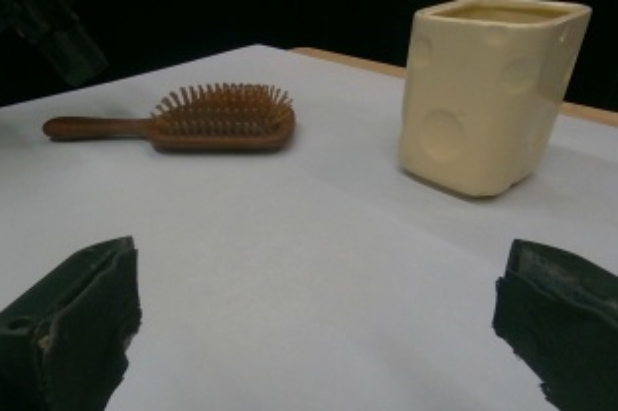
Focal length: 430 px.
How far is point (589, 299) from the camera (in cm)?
7.0
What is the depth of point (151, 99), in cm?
49.9
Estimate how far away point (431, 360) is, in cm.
19.0
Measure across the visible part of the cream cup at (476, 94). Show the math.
Actual span ≈ 10.0 cm
Opposite edges: (406, 85), (561, 105)
Span in the image = √((561 - 406)² + (105 - 85)²) = 156 px
